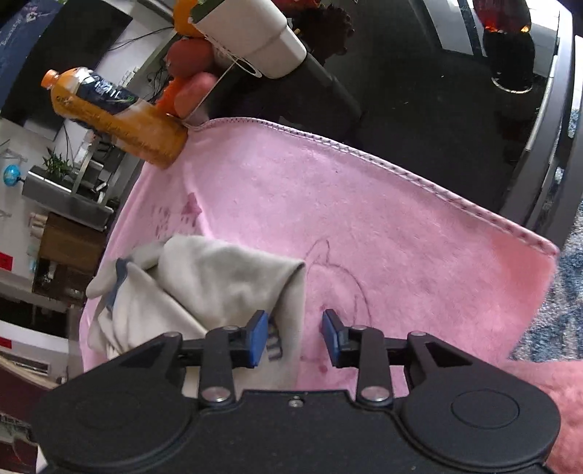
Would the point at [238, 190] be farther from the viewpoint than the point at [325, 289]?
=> Yes.
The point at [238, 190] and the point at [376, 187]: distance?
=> 13.3 cm.
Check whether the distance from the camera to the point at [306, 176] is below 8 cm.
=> No.
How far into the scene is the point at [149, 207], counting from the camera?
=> 38.5 cm.
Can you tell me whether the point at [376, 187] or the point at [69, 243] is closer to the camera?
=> The point at [376, 187].
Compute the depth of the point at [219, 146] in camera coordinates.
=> 29.4 cm.
